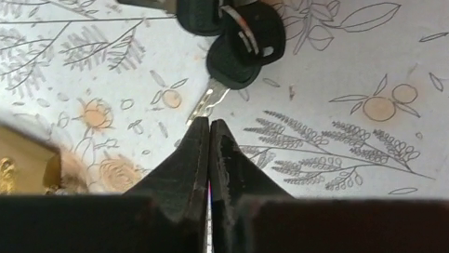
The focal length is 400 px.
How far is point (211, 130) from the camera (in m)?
0.13
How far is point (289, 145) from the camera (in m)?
0.17
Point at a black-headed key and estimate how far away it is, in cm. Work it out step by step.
Position in the image: (251, 20)
Edges: (250, 4), (260, 65)
Apparent size = √((260 - 250)² + (65 - 4)²) = 62 px
Actual size ≈ 2.4 cm
Distance = focal length × actual size / apparent size = 400 × 2.4 / 62 = 15.5 cm
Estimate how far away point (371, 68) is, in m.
0.15
